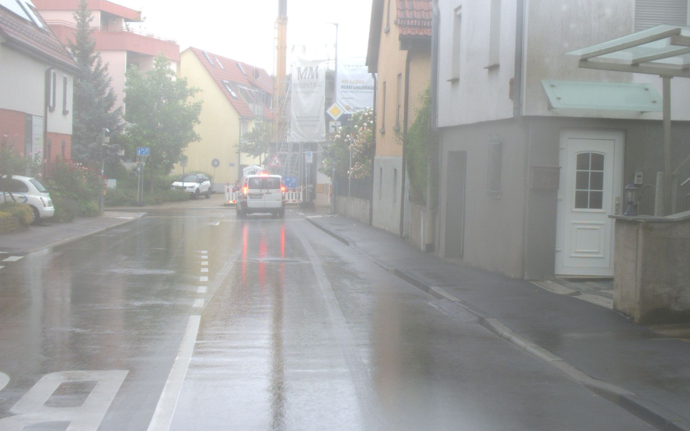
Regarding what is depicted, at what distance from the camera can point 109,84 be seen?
75.3m

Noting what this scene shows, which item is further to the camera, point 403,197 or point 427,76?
point 403,197

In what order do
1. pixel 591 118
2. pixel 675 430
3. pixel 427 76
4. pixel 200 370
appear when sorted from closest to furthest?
pixel 675 430 → pixel 200 370 → pixel 591 118 → pixel 427 76

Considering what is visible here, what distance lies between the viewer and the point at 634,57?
17.9 metres

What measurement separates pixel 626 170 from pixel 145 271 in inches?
2205

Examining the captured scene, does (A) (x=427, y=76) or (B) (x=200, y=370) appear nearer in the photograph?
(B) (x=200, y=370)

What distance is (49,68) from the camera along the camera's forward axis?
49.0 metres

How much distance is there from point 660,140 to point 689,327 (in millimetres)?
6007

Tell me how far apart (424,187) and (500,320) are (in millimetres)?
15808

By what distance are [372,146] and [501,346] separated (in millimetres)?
30930

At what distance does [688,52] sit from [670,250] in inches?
128

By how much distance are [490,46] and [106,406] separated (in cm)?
1404

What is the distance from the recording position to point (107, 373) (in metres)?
9.99

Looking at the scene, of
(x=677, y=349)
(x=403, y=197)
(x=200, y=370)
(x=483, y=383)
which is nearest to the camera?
(x=483, y=383)

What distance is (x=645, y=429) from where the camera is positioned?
795 cm

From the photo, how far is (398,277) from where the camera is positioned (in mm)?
20124

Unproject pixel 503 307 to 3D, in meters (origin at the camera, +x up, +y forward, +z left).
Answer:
(-1.04, 14.52, -1.80)

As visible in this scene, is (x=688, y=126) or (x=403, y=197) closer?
(x=688, y=126)

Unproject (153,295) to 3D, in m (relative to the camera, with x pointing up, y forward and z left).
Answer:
(-4.49, 71.96, 10.76)

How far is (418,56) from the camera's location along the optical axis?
104ft

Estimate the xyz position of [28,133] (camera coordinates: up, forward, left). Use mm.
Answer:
(2789, 43574, 10797)

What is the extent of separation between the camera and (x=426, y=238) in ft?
96.8

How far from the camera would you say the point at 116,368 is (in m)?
10.1
